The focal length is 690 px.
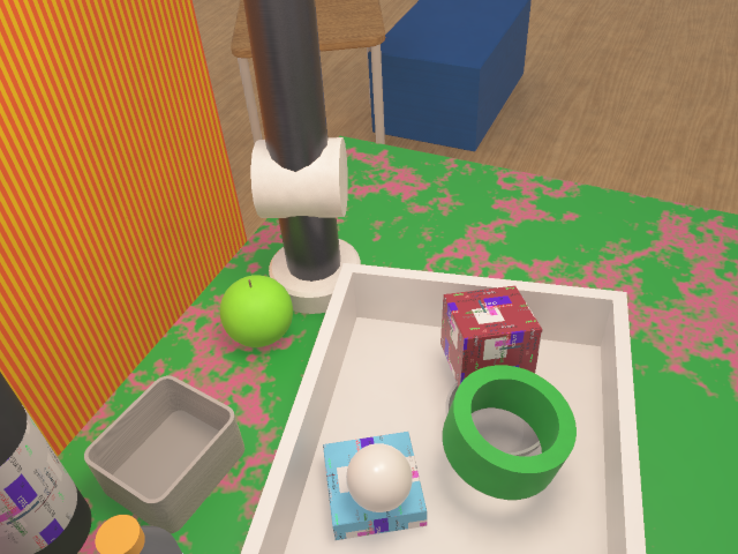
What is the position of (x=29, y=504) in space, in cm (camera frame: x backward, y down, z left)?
(-54.6, 18.4, 27.4)

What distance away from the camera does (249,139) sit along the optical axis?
2430mm

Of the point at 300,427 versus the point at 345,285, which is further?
the point at 345,285

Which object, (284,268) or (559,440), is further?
(284,268)

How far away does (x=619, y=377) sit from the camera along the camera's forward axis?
0.637 m

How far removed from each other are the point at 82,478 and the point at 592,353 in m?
0.544

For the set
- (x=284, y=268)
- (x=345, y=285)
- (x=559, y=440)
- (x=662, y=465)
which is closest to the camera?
(x=559, y=440)

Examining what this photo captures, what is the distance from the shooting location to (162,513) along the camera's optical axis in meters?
0.600

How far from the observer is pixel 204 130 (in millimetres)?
1188

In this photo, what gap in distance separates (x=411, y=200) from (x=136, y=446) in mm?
496

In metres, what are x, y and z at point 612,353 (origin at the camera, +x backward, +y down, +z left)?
(-0.674, 0.074, -0.236)

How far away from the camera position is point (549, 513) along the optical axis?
62.1 centimetres

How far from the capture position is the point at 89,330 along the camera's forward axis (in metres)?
1.049

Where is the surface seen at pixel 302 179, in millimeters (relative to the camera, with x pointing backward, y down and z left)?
(-708, -101, 69)

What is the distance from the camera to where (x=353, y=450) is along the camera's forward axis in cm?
64.5

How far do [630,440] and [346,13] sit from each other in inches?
68.58

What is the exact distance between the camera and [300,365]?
2.508ft

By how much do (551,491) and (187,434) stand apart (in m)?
0.362

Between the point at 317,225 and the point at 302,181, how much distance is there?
2.59 inches

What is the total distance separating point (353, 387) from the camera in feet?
2.410

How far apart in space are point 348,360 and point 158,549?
32.2 centimetres

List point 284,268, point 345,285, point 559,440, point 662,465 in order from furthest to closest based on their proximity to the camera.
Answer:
point 284,268, point 345,285, point 662,465, point 559,440
